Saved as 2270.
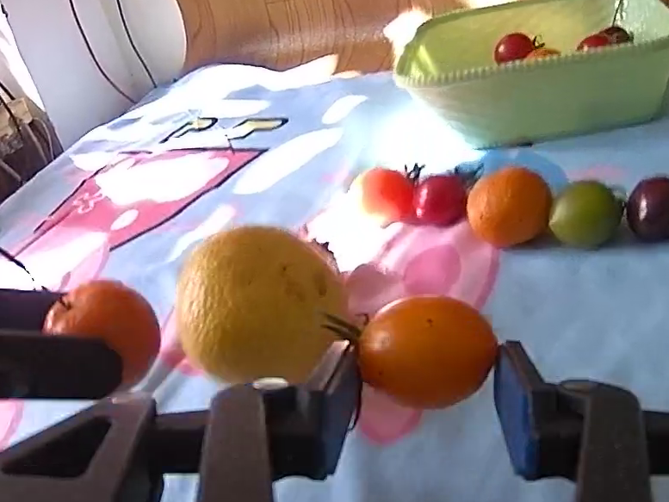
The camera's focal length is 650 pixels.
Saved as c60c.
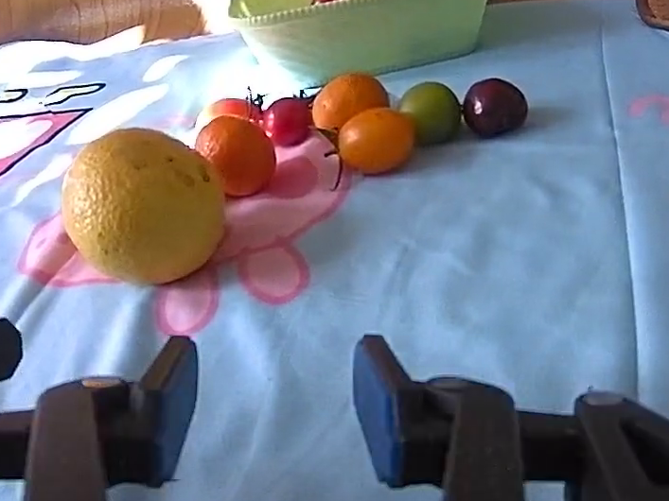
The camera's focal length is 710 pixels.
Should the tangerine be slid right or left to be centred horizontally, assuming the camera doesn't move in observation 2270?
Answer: left
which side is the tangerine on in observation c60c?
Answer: left
